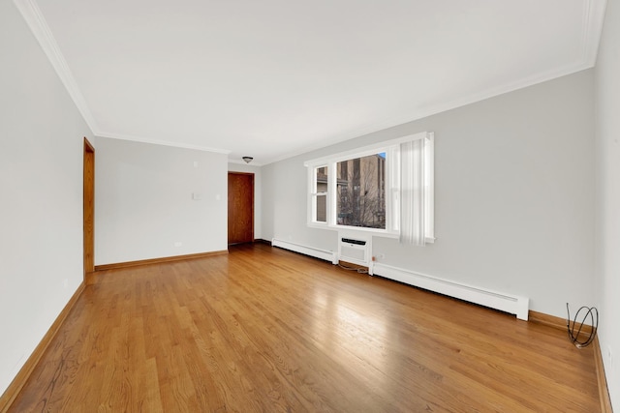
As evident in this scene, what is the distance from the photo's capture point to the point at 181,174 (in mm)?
5129

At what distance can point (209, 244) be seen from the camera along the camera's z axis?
5.54 metres

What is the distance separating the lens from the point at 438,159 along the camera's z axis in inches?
126

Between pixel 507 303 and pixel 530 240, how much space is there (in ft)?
2.33

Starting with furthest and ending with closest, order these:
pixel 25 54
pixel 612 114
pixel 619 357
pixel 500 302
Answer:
pixel 500 302
pixel 25 54
pixel 612 114
pixel 619 357

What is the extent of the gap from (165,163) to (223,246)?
2.19 meters

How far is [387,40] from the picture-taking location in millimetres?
1879

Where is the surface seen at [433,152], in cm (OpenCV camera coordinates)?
(167, -73, 325)

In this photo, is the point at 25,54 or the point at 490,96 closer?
the point at 25,54

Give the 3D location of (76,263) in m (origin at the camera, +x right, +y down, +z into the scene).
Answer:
(-2.96, 0.72, 3.04)

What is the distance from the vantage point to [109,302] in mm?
2928

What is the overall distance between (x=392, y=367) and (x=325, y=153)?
4058mm

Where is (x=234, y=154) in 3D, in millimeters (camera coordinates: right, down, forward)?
(-1891, -1317, 6055)

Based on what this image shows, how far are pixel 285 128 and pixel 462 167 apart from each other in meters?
2.68

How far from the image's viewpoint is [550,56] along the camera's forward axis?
2092 millimetres

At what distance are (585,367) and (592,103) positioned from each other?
2.18 metres

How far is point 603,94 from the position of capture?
1.75 metres

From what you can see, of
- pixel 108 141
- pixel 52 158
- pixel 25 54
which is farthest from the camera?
pixel 108 141

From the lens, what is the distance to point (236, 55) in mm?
2086

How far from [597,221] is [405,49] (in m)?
2.17

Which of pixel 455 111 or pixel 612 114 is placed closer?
pixel 612 114

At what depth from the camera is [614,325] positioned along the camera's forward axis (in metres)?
1.29

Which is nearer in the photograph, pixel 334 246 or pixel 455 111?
pixel 455 111
